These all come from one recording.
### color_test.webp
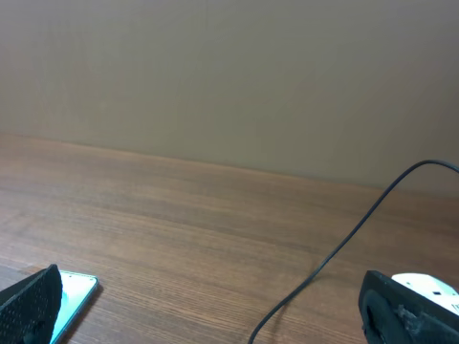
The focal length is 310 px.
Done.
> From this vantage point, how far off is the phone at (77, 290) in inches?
12.3
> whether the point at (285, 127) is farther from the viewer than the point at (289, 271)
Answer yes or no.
Yes
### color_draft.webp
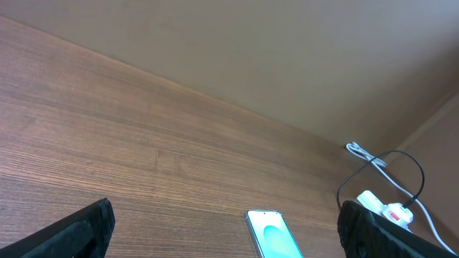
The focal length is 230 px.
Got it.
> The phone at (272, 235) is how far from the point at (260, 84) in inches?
17.1
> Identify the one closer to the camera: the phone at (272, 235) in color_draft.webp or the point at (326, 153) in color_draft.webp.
phone at (272, 235) in color_draft.webp
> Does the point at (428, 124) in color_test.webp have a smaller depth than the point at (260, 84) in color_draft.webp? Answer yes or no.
Yes
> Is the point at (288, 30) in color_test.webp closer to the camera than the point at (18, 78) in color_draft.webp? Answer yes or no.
No
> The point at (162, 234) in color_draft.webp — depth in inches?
10.3
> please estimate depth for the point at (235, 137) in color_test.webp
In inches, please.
24.9
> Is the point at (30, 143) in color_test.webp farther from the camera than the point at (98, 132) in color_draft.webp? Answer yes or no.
Yes
